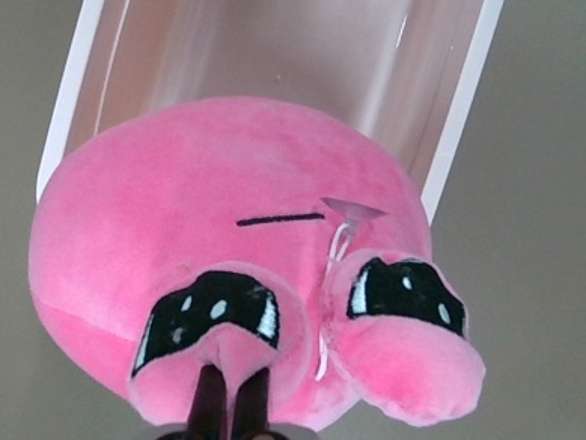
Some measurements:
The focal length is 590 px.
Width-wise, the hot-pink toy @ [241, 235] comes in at 6 inches.
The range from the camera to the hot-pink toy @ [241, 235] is 8 inches.
